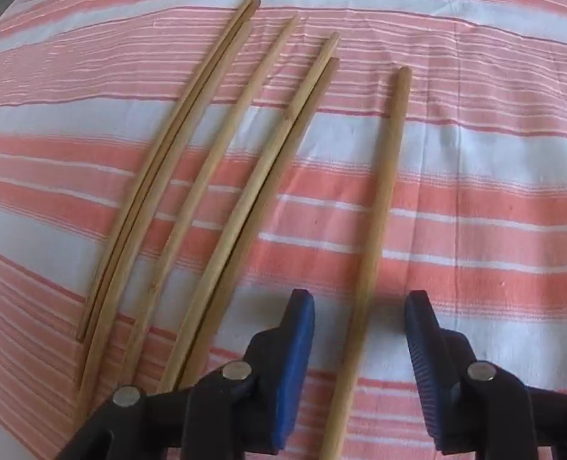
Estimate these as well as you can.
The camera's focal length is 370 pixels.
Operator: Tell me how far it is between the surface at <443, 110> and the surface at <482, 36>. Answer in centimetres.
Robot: 6.6 cm.
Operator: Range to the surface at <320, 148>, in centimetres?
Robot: 15.4 cm.
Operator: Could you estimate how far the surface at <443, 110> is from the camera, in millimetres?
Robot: 149 mm.
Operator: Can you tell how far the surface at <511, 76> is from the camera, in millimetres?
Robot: 150 mm.
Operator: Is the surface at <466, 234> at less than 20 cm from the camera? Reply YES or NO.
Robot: YES.
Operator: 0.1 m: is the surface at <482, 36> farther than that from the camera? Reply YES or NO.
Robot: YES.
